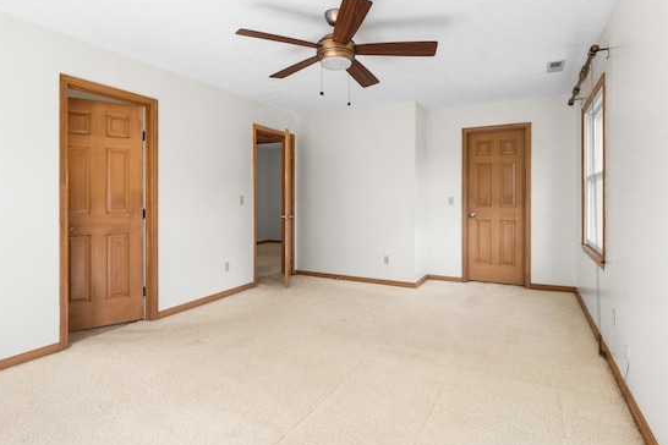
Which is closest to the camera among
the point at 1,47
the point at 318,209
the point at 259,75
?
the point at 1,47

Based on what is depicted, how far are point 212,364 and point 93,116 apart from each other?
239 cm

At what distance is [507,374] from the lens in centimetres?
268

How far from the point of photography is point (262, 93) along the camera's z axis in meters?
4.87

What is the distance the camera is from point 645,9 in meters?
2.09

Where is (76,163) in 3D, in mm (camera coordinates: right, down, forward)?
(-2177, -500, 3526)

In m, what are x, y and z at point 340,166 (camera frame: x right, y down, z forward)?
(0.09, -0.77, 5.89)

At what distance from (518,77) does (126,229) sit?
4.10 metres

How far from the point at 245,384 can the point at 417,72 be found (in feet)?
10.7

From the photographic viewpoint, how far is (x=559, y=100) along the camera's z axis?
5.09 meters

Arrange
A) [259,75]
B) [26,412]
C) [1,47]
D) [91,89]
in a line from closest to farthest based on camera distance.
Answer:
[26,412]
[1,47]
[91,89]
[259,75]

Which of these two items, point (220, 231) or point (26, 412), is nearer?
point (26, 412)

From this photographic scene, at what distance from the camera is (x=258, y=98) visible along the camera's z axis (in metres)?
5.09

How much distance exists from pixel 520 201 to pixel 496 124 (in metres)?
1.03

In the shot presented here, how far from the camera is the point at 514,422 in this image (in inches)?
82.5

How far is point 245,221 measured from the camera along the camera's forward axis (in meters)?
5.07

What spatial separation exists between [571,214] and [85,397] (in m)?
5.19

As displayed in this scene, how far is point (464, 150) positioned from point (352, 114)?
1.56m

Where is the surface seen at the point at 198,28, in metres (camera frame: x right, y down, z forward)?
(-0.99, -1.42, 3.10)

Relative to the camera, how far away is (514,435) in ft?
6.48

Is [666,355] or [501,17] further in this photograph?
[501,17]

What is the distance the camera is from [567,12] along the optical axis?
9.47 ft
